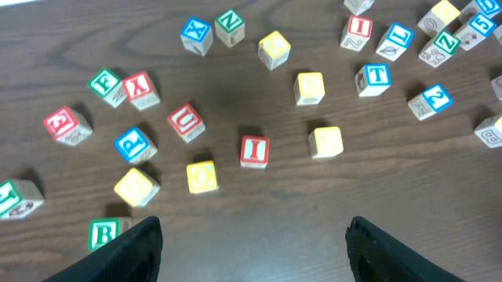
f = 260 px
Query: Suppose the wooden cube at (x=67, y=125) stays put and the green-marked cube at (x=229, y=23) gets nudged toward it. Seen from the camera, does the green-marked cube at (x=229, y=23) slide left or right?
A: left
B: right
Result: A: left
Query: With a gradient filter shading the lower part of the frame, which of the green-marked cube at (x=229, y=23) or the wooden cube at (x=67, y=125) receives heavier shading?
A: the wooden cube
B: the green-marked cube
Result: A: the wooden cube
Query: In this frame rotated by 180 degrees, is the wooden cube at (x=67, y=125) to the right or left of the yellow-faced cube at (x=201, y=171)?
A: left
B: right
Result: B: right
